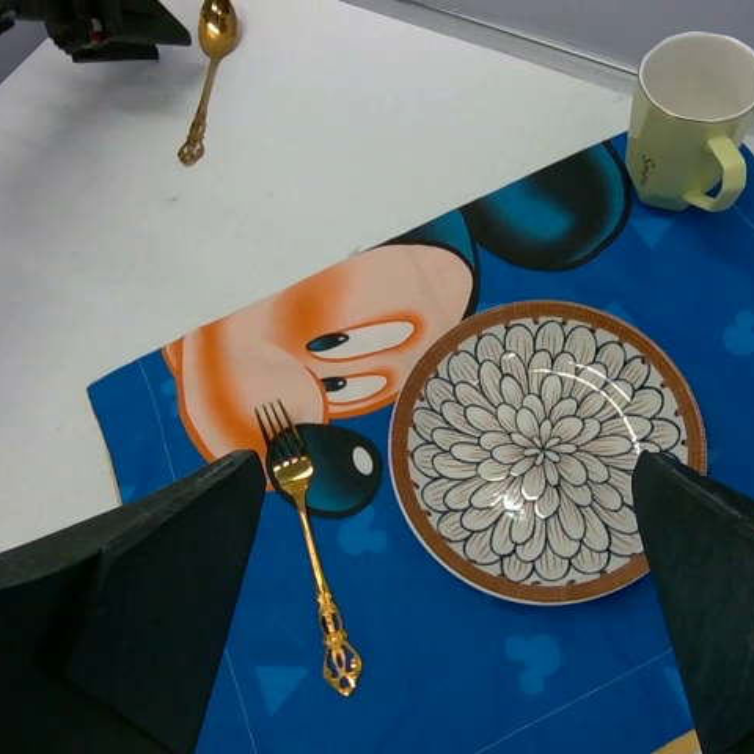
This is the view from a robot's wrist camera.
Suppose the robot wants the cup to leave its view as fast as possible. Should it rotate the camera left or right? left
Rotating the image by a full turn, which half holds the cup, left or right? right
